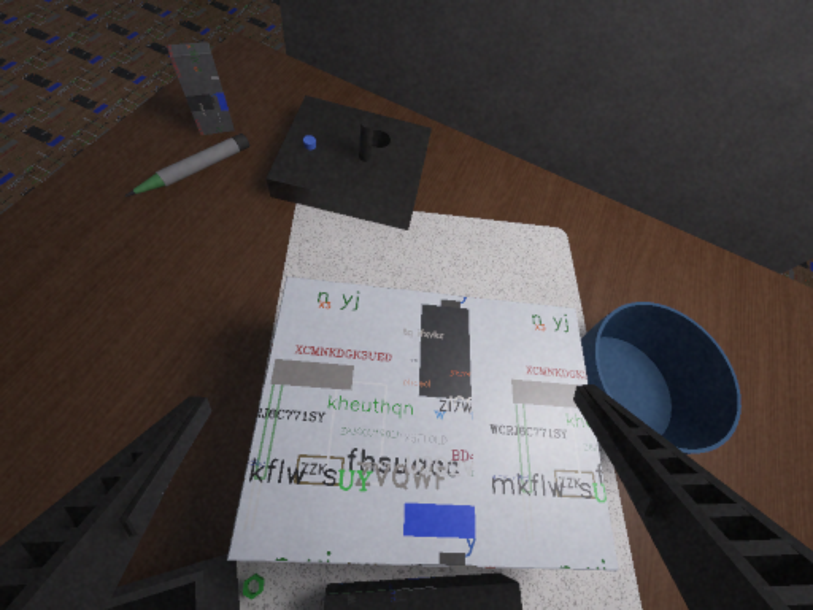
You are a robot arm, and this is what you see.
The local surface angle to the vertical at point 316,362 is 90°.
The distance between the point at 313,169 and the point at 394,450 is 0.309 m.
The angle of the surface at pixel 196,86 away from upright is 0°.
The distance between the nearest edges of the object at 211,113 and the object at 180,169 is 0.020 m.
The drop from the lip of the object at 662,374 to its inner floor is 0.064 m.
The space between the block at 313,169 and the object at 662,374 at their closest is 0.212 m.
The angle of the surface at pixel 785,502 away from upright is 90°.
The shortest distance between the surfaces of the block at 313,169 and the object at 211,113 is 0.072 m.
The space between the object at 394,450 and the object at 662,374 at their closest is 0.026 m.
